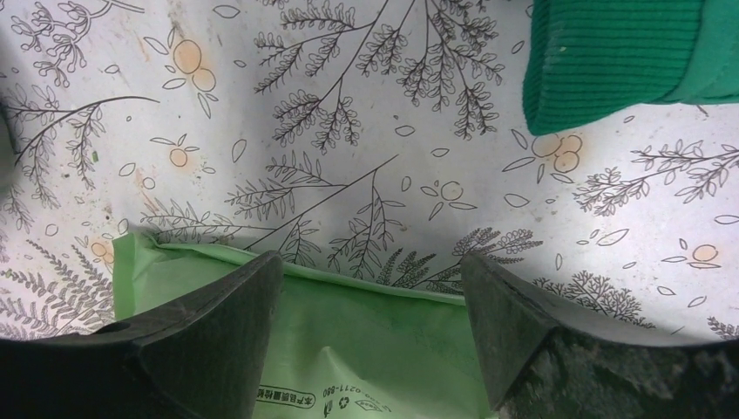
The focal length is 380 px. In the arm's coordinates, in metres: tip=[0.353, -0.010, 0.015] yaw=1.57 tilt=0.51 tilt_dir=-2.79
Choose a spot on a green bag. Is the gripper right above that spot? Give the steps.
Green bag: pixel (373, 357)
Where the gripper would land: (376, 246)
Offset right in the image ≈ 0.005 m
Offset up in the image ≈ -0.030 m
Image right, in the arm's axes = (cos(yaw), sin(yaw)) = (cos(1.57), sin(1.57)) = (0.001, 1.000)
Image up, in the arm's axes = (-sin(yaw), cos(yaw)) = (-1.000, 0.001)
Move = offset right × image right + offset up × image up = 0.005 × (0.001, 1.000) + (-0.030) × (-1.000, 0.001) = (0.030, 0.005) m
Goal = tip + move = (0.353, -0.010) + (0.030, 0.005) = (0.383, -0.005) m
Length of the move = √(0.030² + 0.005²) = 0.030 m
Lined up (within 0.02 m)? 0.030 ≥ 0.02, so no
